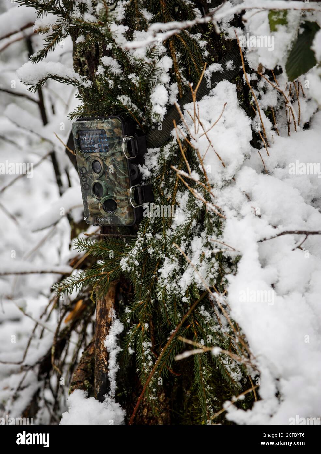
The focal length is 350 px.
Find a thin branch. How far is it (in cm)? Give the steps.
Pixel: (163, 351)
Edges: (129, 423), (205, 290)
Span in the image = sqrt((205 - 129)^2 + (423 - 290)^2) = 153 px
Physical span: about 18.3 cm
Distance from the camera = focal length * physical span / span in the image = 350 * 18.3 / 153 = 41.9 cm
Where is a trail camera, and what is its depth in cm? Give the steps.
Pixel: (111, 170)
Edges: (102, 118), (120, 225)
Span in the image = sqrt((120 - 102)^2 + (225 - 118)^2) = 109 px
Physical span: about 13.6 cm
Distance from the camera = focal length * physical span / span in the image = 350 * 13.6 / 109 = 43.7 cm
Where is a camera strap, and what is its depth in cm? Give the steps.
Pixel: (202, 90)
Edges: (146, 145), (239, 53)
Span in the image = sqrt((239 - 146)^2 + (145 - 53)^2) = 131 px
Physical span: about 15.9 cm
Distance from the camera = focal length * physical span / span in the image = 350 * 15.9 / 131 = 42.5 cm
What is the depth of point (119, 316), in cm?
49.3
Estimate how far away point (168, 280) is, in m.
0.42
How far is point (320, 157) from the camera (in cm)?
41.3
